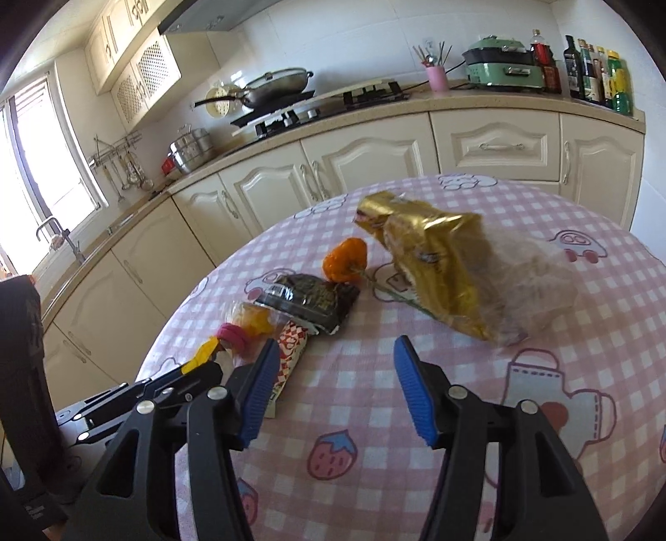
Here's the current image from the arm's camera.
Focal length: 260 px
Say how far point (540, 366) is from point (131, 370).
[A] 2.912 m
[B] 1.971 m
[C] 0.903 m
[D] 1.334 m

D

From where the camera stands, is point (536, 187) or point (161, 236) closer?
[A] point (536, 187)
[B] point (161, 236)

A

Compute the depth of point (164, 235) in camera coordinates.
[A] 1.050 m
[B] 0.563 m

A

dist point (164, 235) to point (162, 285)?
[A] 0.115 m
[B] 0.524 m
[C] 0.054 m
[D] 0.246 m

D

